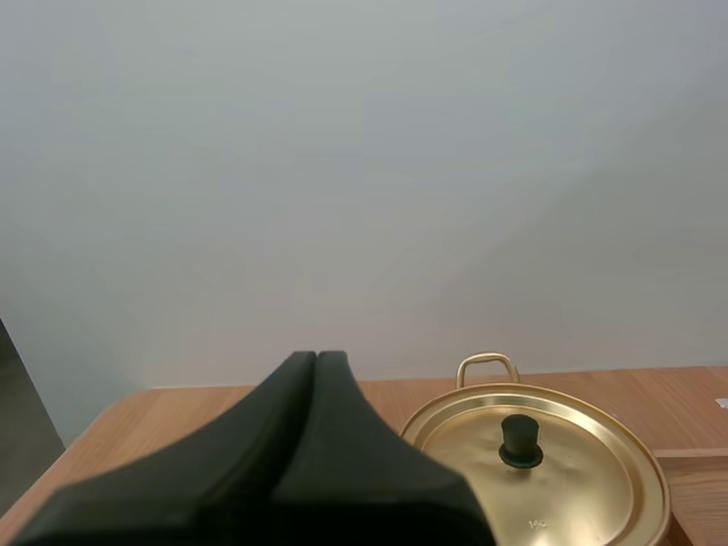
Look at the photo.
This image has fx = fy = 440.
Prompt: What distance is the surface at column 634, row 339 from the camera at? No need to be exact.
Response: approx. 19 inches

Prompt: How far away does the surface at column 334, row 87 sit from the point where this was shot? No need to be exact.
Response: approx. 16 inches

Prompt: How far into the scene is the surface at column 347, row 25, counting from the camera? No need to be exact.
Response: approx. 15 inches

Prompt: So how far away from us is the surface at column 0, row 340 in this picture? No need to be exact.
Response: approx. 23 inches

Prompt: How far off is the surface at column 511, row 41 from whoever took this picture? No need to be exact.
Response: approx. 15 inches

